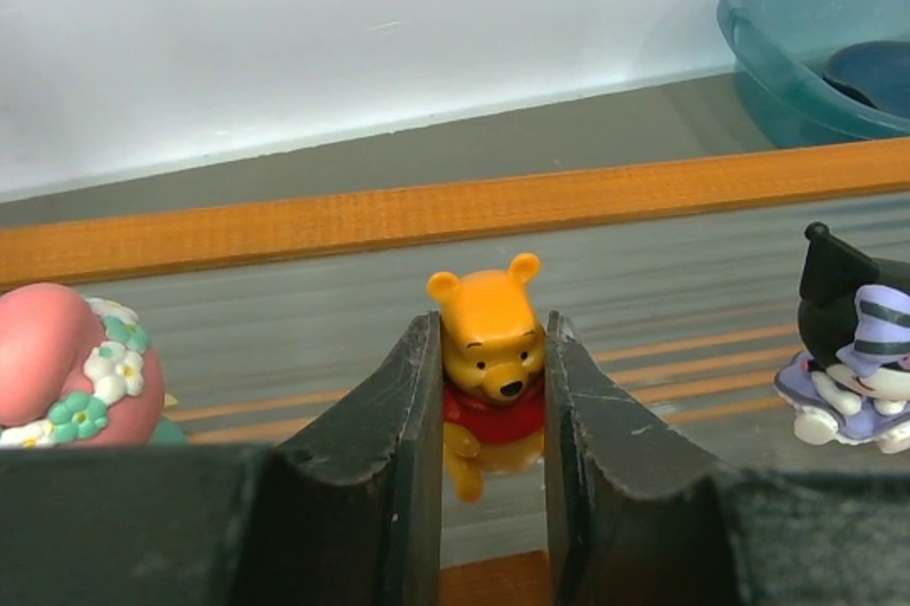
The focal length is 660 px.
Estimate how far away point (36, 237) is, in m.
0.21
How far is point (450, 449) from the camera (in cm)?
14.1
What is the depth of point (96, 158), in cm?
48.3
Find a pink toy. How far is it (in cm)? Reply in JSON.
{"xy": [49, 365], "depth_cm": 11.2}
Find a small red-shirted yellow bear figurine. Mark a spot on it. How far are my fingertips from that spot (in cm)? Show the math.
Where the fingertips would meet: at (496, 334), depth: about 14.9 cm
Small red-shirted yellow bear figurine: at (492, 331), depth: about 12.8 cm
Forward = object depth - fingertip depth = 12.8 - 14.9 = -2.1 cm
Right of the fingertips: about -0.1 cm
Down from the fingertips: about -0.3 cm
Distance = sqrt(forward^2 + right^2 + down^2) = sqrt((-2.1)^2 + (-0.1)^2 + (-0.3)^2) = 2.1 cm
